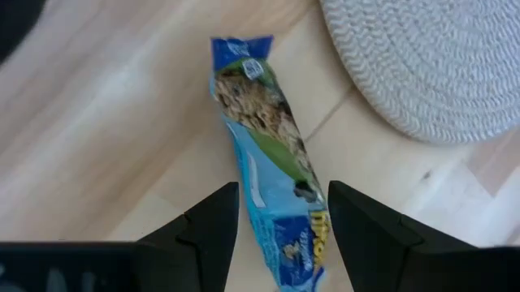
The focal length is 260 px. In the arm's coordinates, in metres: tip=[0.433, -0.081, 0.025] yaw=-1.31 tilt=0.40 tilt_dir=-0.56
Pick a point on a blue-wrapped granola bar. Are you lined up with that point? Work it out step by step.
Blue-wrapped granola bar: pixel (272, 154)
Going straight down, the gripper lands at: (278, 189)
Error right in the picture ≈ -0.002 m
Error up in the picture ≈ 0.015 m
Picture right, in the arm's axes = (cos(yaw), sin(yaw)) = (cos(-1.31), sin(-1.31)) = (0.258, -0.966)
Picture up, in the arm's axes = (-sin(yaw), cos(yaw)) = (0.966, 0.258)
Move = error right · picture right + error up · picture up = -0.002 · (0.258, -0.966) + 0.015 · (0.966, 0.258) = (0.014, 0.006) m
Goal = tip + move = (0.433, -0.081) + (0.014, 0.006) = (0.447, -0.075) m
Distance to move = √(0.014² + 0.006²) = 0.015 m
Lined up (within 0.02 m)? 0.015 < 0.02, so yes
